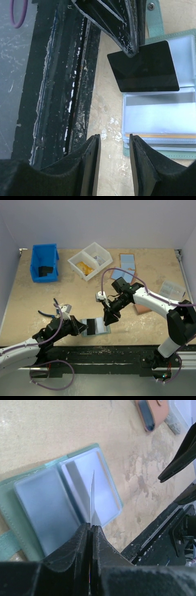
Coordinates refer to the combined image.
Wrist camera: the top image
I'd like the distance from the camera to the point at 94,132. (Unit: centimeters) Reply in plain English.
The estimated depth of the point at 94,132 from the camera is 27.3 centimeters.

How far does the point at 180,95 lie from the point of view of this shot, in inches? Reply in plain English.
The distance from the camera to the point at 180,95 is 8.0 inches.

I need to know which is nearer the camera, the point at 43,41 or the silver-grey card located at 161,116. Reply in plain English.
Depth-wise, of the point at 43,41 and the silver-grey card located at 161,116, the nearer is the silver-grey card located at 161,116.

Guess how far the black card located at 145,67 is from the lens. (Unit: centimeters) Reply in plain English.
Seen from the camera, the black card located at 145,67 lies at a depth of 19.0 centimeters.

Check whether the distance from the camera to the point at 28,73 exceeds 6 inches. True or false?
True

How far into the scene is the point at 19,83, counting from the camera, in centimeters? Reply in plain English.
The point at 19,83 sits 35.3 centimeters from the camera.

